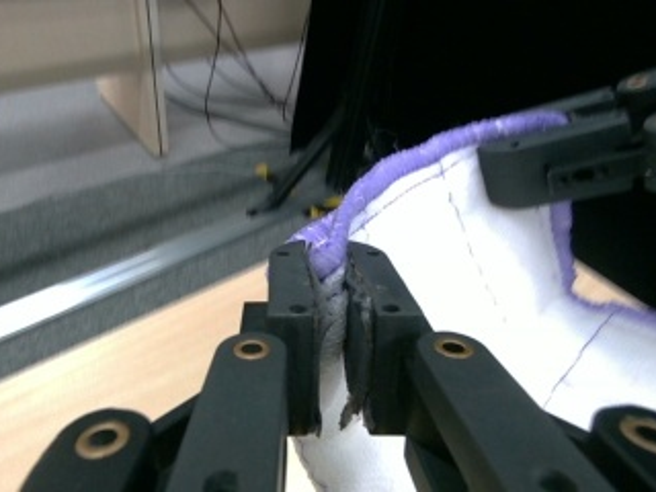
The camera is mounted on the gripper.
The distance between the camera and the point at (x=89, y=58) comes out to 1.20 m.
The point at (x=189, y=37) is farther from the camera than the point at (x=419, y=326) by 1.27 m.
The point at (x=534, y=329) is at a depth of 0.15 m.
From the viewpoint of this photo, the point at (x=597, y=281) is 0.48 m away.
Seen from the camera, the point at (x=95, y=64) lies at a depth of 1.23 m.
From the look of it, the point at (x=35, y=214) is 1.23 m from the camera.
A string stretched from the point at (x=597, y=281) to the point at (x=89, y=58) would measure 1.33 m.
